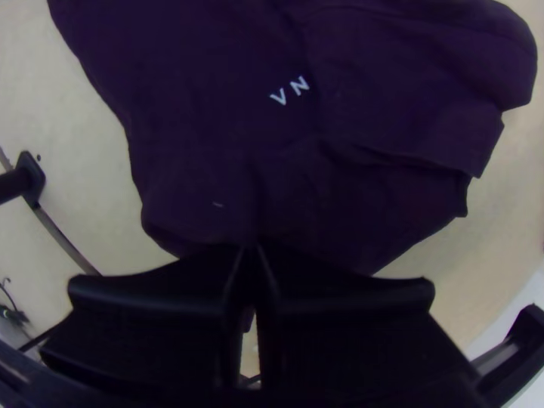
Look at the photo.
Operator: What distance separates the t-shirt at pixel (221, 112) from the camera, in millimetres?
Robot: 148 mm
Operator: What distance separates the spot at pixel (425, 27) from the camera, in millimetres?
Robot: 118 mm
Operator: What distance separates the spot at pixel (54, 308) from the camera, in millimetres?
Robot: 243 mm
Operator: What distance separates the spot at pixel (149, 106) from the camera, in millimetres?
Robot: 145 mm
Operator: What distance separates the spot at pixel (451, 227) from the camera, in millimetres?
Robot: 205 mm
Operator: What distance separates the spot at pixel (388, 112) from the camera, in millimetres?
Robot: 138 mm
